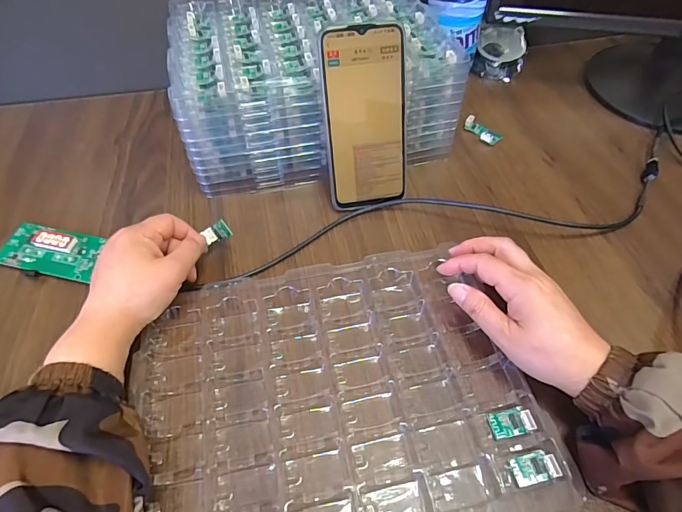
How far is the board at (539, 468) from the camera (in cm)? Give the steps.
Endpoints: (512, 475), (557, 461)
Physical size ≈ 3.1 cm
Apparent size = √((557 − 512)² + (475 − 461)²) = 47 px
Focal length ≈ 410 px
Distance from the camera = focal length × physical size ÷ apparent size = 410 × 3.1 ÷ 47 = 27.0 cm
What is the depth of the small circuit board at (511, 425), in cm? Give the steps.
Endpoints: (489, 428), (533, 416)
Physical size ≈ 3.1 cm
Apparent size = √((533 − 489)² + (428 − 416)²) = 46 px
Distance from the camera = focal length × physical size ÷ apparent size = 410 × 3.1 ÷ 46 = 27.6 cm
